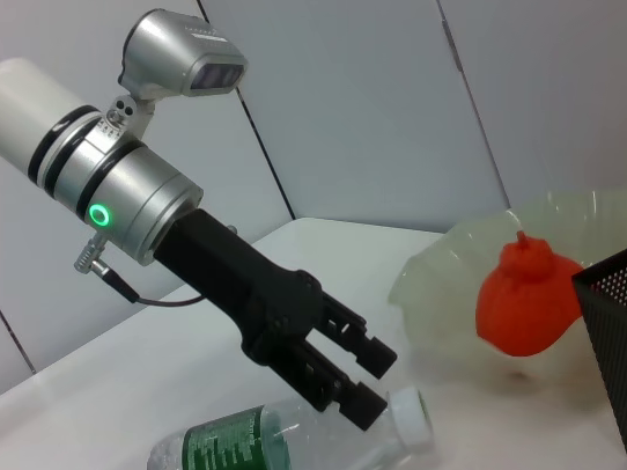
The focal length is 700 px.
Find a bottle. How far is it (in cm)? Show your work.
Position in the image: (281, 441)
Opposite edges: (150, 456), (431, 430)
Span in the image = sqrt((431 - 150)^2 + (456 - 430)^2) = 282 px
True span: about 18.0 cm
Distance from the camera = focal length * true span / span in the image = 700 * 18.0 / 282 = 44.7 cm
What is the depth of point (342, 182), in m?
0.874
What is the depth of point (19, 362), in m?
0.890
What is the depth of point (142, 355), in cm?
76.6
